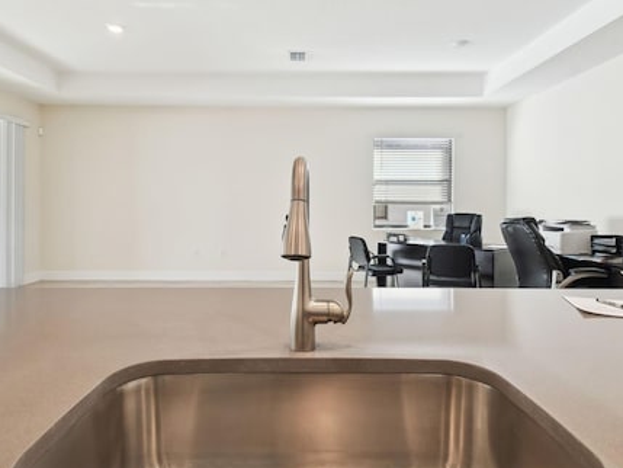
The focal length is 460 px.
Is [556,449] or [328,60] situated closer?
[556,449]

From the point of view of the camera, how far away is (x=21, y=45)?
506 centimetres

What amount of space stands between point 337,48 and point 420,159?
108 inches

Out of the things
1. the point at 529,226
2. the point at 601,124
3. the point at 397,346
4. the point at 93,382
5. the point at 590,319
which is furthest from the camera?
the point at 601,124

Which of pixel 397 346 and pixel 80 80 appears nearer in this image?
pixel 397 346

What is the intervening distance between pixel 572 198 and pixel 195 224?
17.0 ft

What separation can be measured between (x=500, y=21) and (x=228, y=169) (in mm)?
4324

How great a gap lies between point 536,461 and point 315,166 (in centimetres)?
662

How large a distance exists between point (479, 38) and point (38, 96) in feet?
19.0

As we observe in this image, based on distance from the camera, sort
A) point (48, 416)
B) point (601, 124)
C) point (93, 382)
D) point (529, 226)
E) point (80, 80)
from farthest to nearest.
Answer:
1. point (80, 80)
2. point (601, 124)
3. point (529, 226)
4. point (93, 382)
5. point (48, 416)

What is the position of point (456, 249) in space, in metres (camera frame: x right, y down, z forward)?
(1.39, 0.14, 4.50)

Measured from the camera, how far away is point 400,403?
85cm

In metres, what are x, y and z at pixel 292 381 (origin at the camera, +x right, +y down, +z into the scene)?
(-0.03, 0.26, 0.84)

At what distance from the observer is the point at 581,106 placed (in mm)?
5201

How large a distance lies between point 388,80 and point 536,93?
1970 millimetres

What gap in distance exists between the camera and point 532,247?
3.56 m

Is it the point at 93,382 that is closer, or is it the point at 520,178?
the point at 93,382

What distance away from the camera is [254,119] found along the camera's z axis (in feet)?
23.5

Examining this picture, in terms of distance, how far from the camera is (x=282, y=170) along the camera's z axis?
7.25 metres

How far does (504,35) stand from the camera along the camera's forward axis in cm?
474

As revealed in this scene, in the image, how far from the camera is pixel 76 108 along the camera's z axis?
280 inches

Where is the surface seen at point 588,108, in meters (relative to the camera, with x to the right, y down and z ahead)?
(3.01, -1.37, 5.06)

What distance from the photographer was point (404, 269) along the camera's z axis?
542 cm
